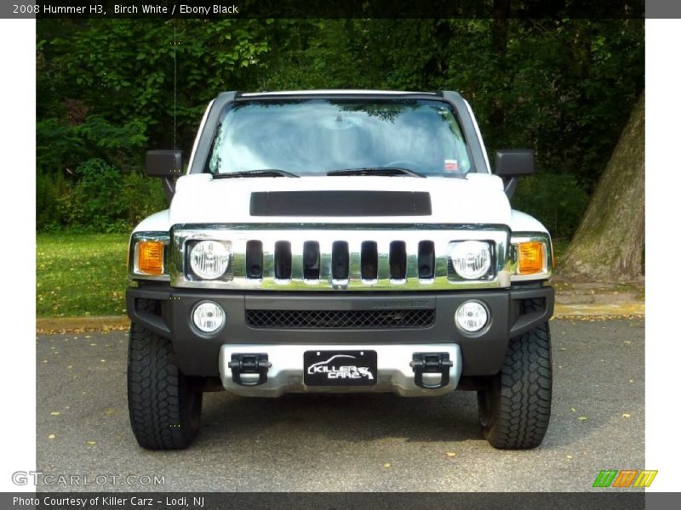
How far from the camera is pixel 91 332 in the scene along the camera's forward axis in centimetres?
915

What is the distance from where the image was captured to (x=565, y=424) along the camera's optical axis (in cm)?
588

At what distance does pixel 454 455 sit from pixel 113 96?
2143 cm

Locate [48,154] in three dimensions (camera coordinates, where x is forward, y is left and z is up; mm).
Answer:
(23875, 6964, 2409)

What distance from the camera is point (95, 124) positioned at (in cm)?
2438

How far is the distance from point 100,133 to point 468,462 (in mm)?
20502

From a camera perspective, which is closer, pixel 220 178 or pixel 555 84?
pixel 220 178

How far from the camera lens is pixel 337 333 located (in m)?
4.68

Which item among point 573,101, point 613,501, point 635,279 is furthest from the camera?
point 573,101

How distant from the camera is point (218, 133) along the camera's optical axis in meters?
5.92

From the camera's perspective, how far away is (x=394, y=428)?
5793 mm

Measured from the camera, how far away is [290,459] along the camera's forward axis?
5168mm

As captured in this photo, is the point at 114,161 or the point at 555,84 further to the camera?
the point at 114,161

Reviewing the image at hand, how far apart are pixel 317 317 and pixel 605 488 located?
1.57 metres

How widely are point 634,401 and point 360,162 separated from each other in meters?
2.44

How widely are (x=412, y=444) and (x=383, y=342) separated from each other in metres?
1.00

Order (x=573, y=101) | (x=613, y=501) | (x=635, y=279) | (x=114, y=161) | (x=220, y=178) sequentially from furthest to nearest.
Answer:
(x=114, y=161)
(x=573, y=101)
(x=635, y=279)
(x=220, y=178)
(x=613, y=501)

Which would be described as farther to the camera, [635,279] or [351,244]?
[635,279]

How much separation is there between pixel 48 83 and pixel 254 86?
5.34 m

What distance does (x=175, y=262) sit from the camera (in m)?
4.73

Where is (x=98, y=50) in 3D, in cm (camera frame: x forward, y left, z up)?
(2234, 541, 458)

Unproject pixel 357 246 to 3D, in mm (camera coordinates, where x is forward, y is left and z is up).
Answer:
(4664, -81, 42)

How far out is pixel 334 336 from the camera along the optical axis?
15.4 ft
